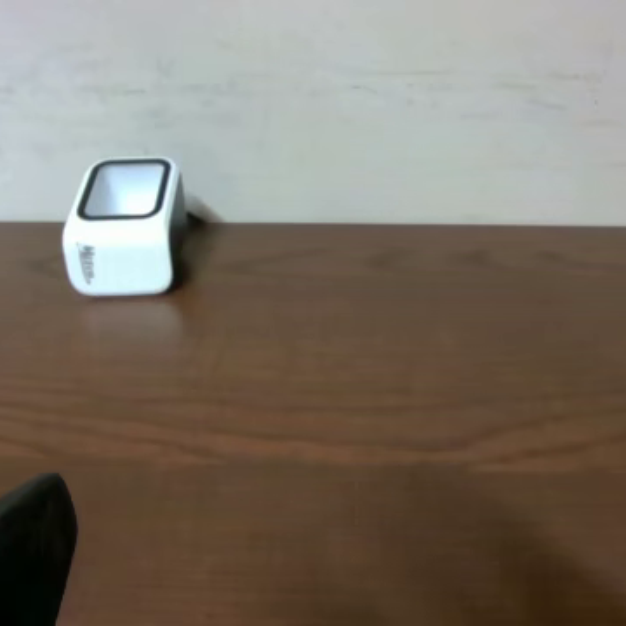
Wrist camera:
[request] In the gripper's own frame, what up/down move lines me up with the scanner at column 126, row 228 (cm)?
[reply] 5.7 cm down
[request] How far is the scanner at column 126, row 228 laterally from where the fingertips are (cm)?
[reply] 17.8 cm left
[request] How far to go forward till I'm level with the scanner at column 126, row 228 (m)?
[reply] 0.366 m
